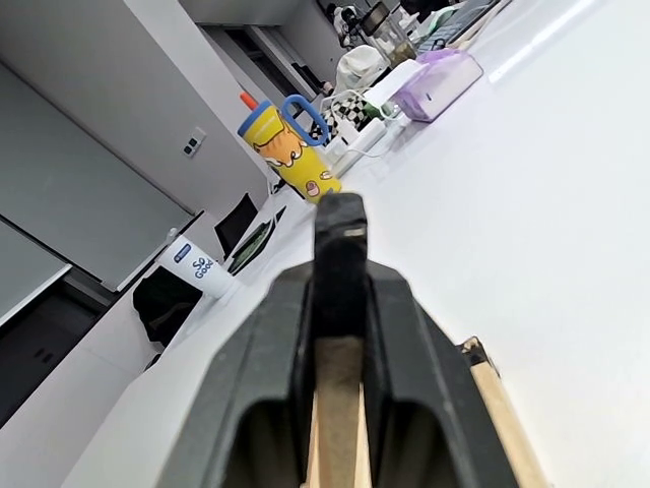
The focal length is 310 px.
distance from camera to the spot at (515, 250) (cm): 17.7
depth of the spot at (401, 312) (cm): 7.1
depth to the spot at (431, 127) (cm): 44.1
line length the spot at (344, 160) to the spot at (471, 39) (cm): 33.5
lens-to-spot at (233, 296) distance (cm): 65.5
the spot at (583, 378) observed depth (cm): 11.3
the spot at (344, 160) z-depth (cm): 65.0
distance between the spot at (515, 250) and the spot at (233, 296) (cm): 57.9
